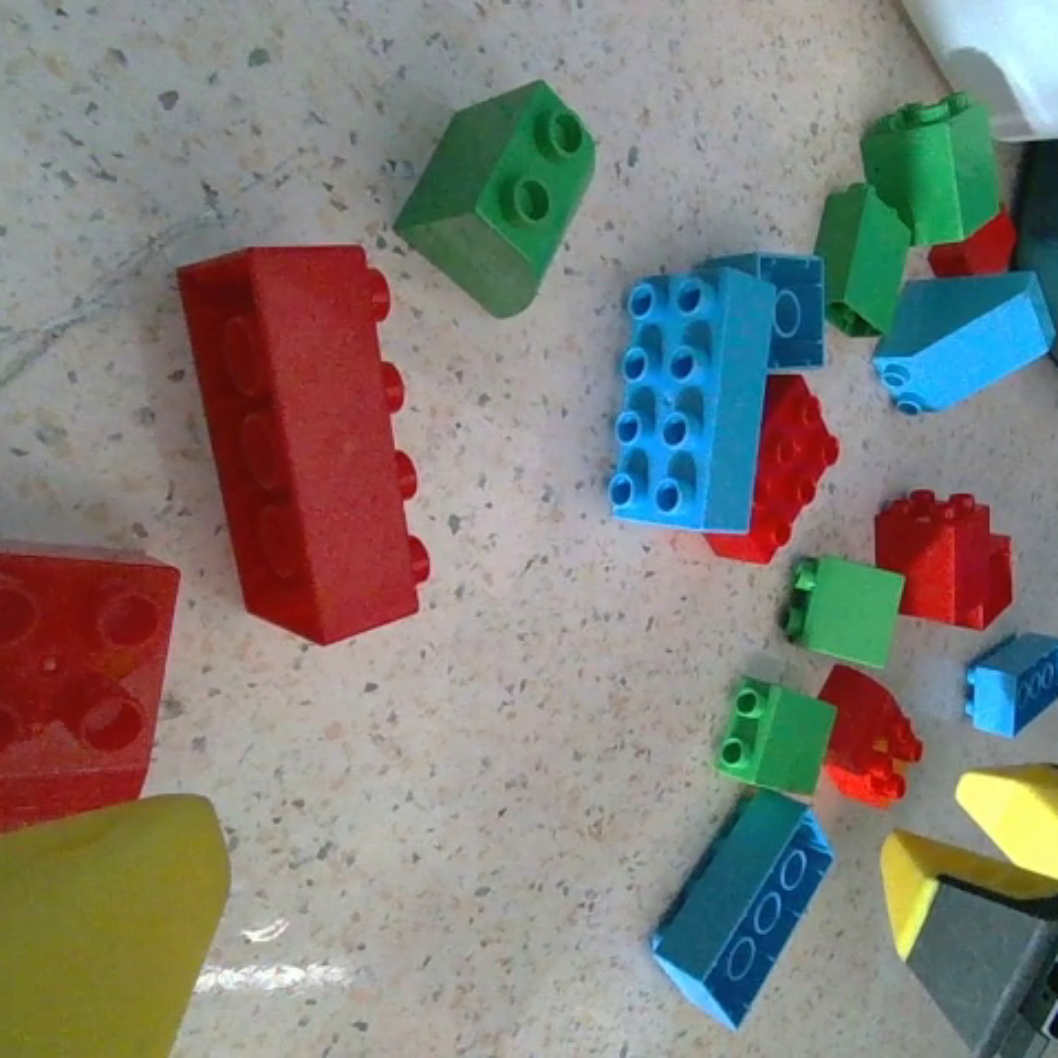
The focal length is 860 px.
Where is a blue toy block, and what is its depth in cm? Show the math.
Position in the image: (688, 397)
Endpoints: (676, 527), (706, 268)
Size in the image = √((706 - 676)² + (527 - 268)²) = 261 px
Real size ≈ 6.3 cm
Distance = focal length · real size / size in the image = 860 · 6.3 / 261 = 20.8 cm
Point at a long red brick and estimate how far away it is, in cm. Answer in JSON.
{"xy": [298, 441], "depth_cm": 13.3}
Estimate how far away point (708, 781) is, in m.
0.271
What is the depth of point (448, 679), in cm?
19.7
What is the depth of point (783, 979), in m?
0.319
